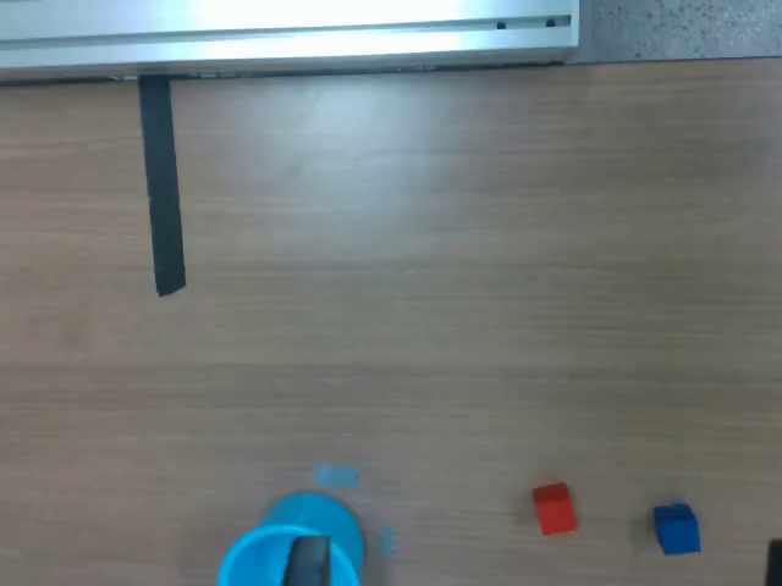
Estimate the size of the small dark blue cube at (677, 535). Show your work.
Real span ≈ 3.4 cm
Edges: (674, 504), (680, 554)
Span in pixels = √((680 - 674)² + (554 - 504)²) = 50 px
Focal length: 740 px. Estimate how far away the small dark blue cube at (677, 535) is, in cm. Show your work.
Distance = focal length · real span / span in pixels = 740 · 3.4 / 50 = 50.3 cm
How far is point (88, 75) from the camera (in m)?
0.529
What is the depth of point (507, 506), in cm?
56.5
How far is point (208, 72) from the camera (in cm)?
51.9
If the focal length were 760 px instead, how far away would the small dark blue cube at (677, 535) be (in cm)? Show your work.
Distance = focal length · real span / span in pixels = 760 · 3.4 / 50 = 51.7 cm
